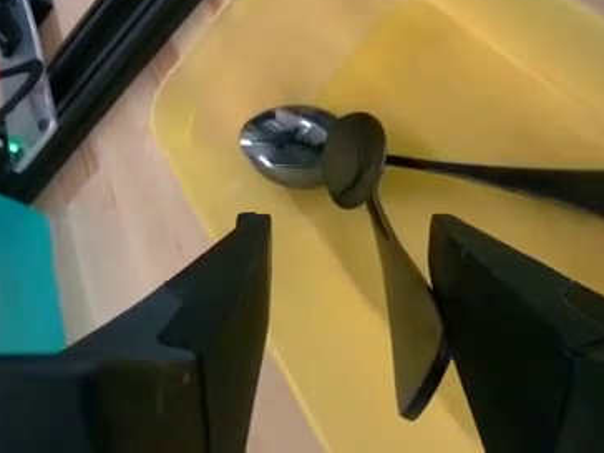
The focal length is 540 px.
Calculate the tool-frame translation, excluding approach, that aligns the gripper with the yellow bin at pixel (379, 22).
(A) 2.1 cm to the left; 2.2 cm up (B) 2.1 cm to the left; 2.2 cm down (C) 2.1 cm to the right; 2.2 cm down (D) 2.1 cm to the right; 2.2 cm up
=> D
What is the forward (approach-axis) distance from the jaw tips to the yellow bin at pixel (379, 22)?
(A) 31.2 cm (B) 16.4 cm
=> B
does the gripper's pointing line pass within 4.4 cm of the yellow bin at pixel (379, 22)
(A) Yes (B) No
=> A
